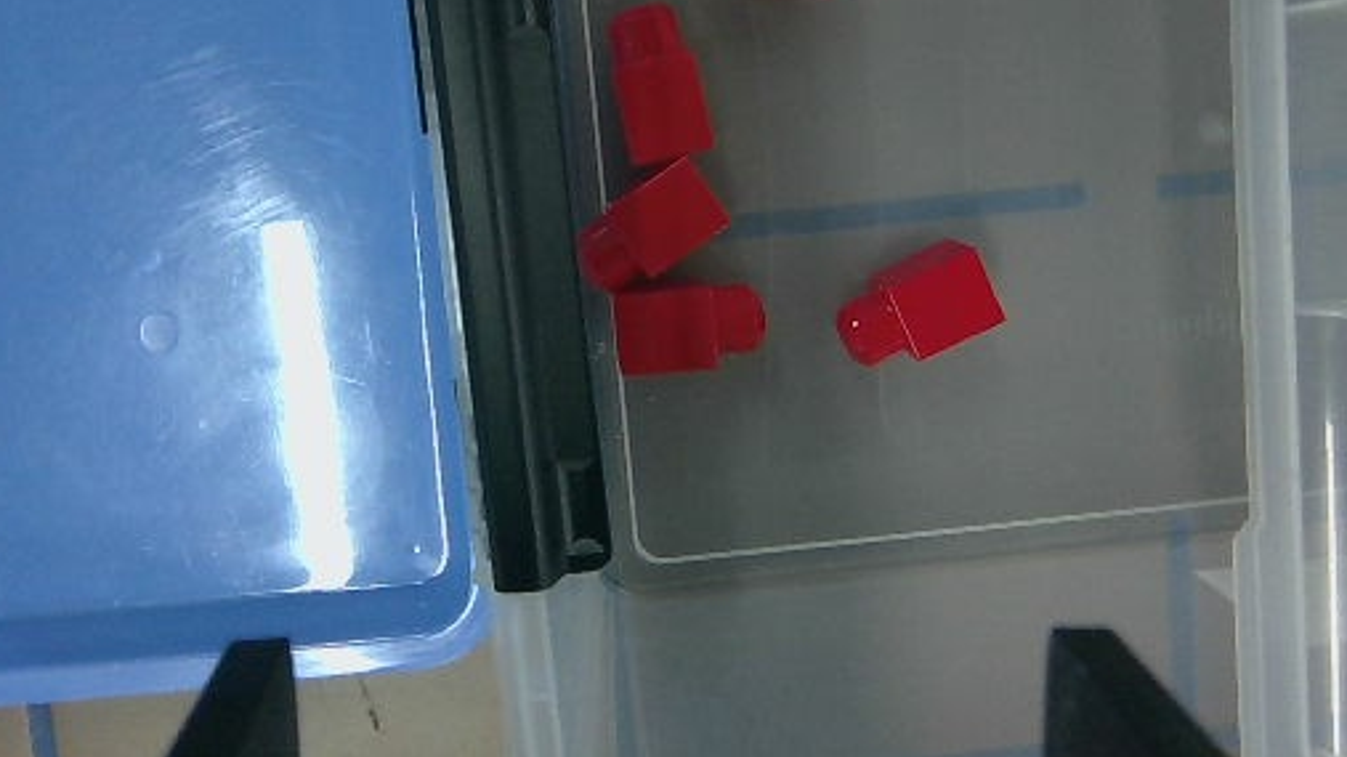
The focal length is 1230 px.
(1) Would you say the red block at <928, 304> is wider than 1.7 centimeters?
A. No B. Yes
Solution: B
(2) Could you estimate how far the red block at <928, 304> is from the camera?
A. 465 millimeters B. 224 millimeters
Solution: A
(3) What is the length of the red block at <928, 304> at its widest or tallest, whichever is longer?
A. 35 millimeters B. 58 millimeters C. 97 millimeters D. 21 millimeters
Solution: B
